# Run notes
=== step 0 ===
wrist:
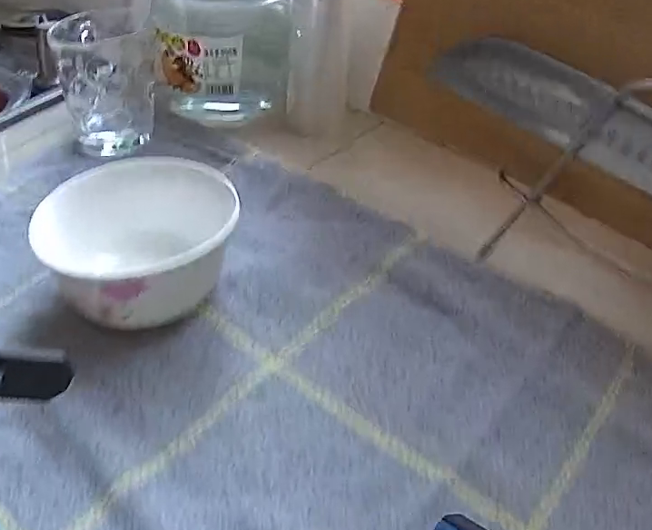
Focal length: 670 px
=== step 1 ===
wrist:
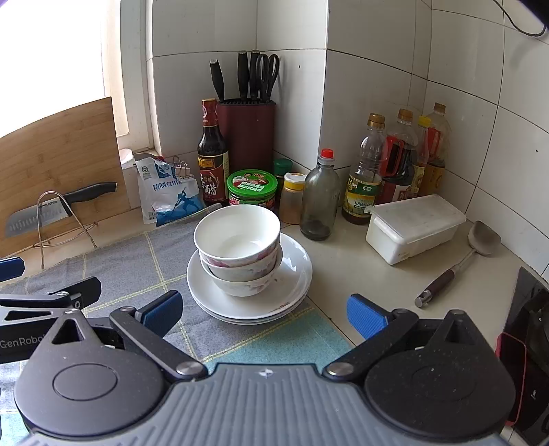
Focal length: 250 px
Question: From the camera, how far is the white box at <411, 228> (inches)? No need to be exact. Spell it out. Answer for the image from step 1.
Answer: sixteen inches

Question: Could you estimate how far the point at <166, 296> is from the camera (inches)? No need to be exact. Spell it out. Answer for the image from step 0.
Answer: twelve inches

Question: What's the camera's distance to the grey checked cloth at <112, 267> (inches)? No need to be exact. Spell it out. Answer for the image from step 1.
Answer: sixteen inches

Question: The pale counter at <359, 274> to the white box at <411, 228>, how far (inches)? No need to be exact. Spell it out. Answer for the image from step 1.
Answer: five inches

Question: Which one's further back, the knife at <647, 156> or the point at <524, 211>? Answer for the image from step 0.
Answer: the point at <524, 211>

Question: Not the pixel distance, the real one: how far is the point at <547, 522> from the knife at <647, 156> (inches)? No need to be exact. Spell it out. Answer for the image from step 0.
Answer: eight inches

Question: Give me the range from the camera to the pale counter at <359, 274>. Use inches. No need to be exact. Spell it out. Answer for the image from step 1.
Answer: sixteen inches

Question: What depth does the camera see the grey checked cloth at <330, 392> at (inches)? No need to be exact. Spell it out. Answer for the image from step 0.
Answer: thirteen inches

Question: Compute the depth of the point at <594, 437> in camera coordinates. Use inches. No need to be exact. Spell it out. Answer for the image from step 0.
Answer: twelve inches

